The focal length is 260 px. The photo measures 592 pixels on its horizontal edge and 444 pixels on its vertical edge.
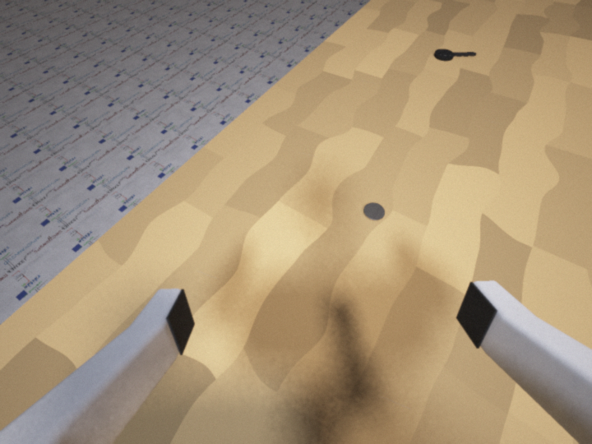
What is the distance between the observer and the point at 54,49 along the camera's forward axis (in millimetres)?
1842

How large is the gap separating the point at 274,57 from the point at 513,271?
1964 millimetres

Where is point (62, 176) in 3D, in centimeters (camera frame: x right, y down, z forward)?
(-110.9, -21.7, 122.3)

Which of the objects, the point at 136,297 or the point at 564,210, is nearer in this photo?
the point at 136,297

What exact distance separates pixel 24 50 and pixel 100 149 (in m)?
1.381

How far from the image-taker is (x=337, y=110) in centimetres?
31.1

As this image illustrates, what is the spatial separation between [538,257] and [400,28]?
40.2 cm

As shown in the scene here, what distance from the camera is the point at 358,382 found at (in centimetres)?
16.8

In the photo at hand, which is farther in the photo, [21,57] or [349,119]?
[21,57]

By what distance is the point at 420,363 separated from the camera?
0.568ft

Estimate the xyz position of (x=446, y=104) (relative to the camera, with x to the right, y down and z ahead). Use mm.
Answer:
(184, -143, 315)

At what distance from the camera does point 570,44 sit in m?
0.384

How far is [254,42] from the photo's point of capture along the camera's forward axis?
186.2 centimetres

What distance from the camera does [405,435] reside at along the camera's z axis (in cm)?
15.4

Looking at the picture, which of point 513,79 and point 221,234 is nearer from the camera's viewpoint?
point 221,234

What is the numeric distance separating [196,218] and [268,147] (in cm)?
10.9

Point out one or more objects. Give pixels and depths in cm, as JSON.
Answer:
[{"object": "key", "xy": [450, 54], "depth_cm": 36.7}, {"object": "coin", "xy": [374, 211], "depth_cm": 23.3}]

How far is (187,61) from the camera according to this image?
5.709ft
